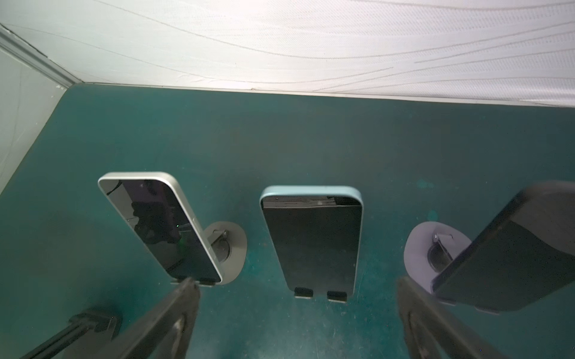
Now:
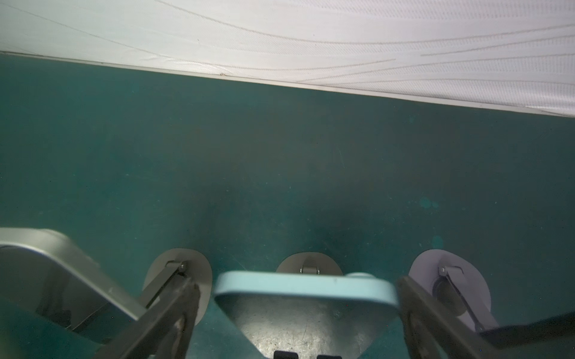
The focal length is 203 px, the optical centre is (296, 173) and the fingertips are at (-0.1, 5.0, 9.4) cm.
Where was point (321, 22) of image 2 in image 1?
[329, 43]
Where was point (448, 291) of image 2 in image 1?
[441, 256]
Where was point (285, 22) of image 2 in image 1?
[302, 46]
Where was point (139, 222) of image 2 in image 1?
[192, 202]
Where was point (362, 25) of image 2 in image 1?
[362, 43]
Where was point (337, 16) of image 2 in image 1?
[342, 38]
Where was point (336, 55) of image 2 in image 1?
[343, 68]
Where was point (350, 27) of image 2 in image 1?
[353, 46]
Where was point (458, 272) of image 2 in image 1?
[448, 237]
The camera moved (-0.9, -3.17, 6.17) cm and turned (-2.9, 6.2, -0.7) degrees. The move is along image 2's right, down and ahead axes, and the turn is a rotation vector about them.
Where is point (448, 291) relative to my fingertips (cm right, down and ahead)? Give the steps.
In image 1: (441, 256)
Lens distortion: small
Corrected for the turn = (441, 256) rotated by (2.9, -6.2, 0.7) degrees = (407, 241)
Disparity in y = 241 - 291 = -50 px
Pixels from centre = 241 - 173 = 68 px
Depth = (focal length * move down - pixels from centre * move ahead) / disparity = (203 * (-3.17) - 68 * 6.17) / (-50) = (-643.51 - 419.56) / (-50) = -1063.07 / (-50) = 21.3 cm
Right of the camera ~ 16.0 cm
Down from the camera ~ 11.7 cm
From the fingertips = (right, down, depth) - fingertips = (16.0, 11.7, 21.3) - (-0.1, 5.0, 9.4) = (16.1, 6.7, 11.9) cm
Is that point where the fingertips would close? no
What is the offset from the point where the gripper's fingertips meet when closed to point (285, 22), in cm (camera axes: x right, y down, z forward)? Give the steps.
In image 1: (302, 46)
Lens distortion: small
Corrected for the turn = (302, 46) rotated by (2.9, -6.2, 0.7) degrees = (281, 31)
Disparity in y = 31 - 22 = 9 px, too small to triangulate
Estimated depth ~ 24.1 cm
Right of the camera ~ -1.4 cm
Down from the camera ~ -16.9 cm
From the fingertips = (right, down, depth) - fingertips = (-1.4, -16.9, 24.1) - (-0.1, 5.0, 9.4) = (-1.3, -21.9, 14.7) cm
Is that point where the fingertips would close? no
